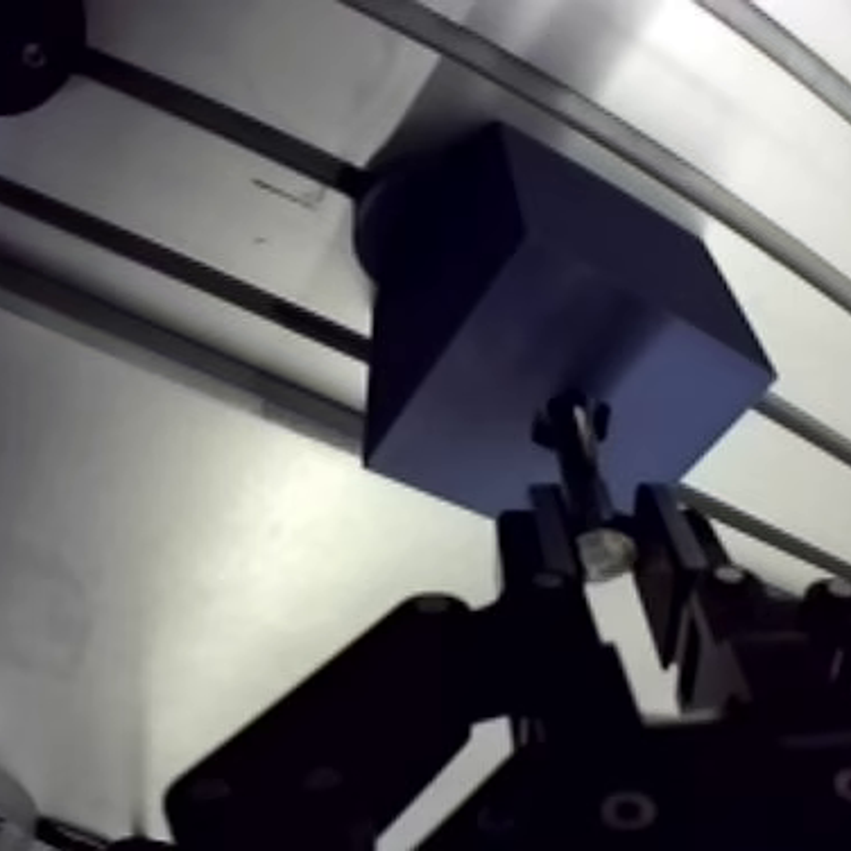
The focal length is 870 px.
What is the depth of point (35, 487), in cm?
29.4
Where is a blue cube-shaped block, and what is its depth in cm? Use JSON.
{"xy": [553, 293], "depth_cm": 18.3}
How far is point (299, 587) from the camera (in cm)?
33.3
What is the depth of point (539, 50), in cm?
21.4
